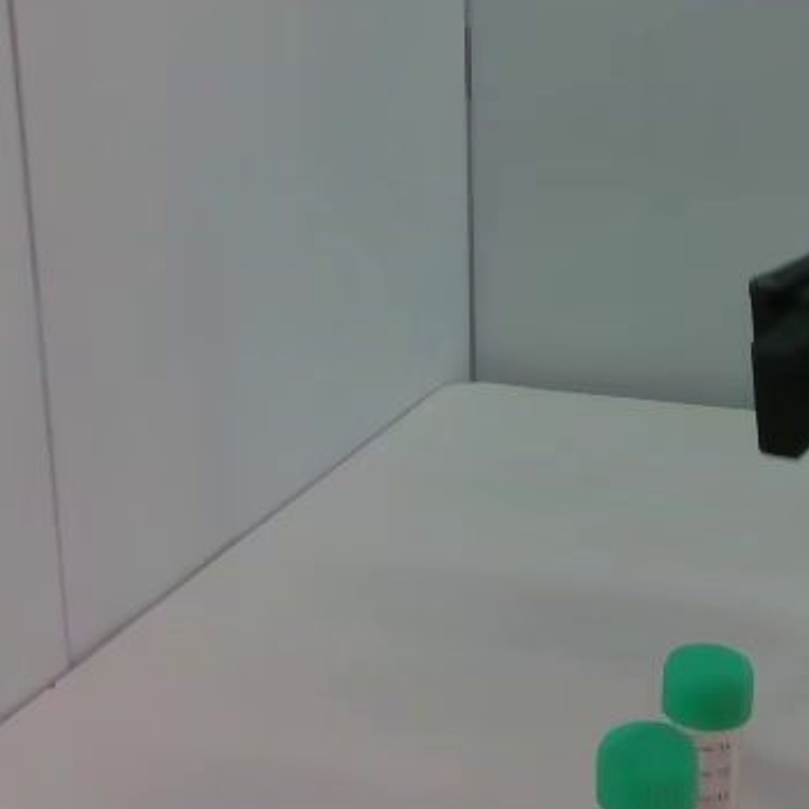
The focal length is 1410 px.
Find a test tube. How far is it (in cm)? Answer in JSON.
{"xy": [648, 759], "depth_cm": 28.6}
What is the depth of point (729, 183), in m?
0.85
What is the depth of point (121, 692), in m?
0.53
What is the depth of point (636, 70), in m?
0.85
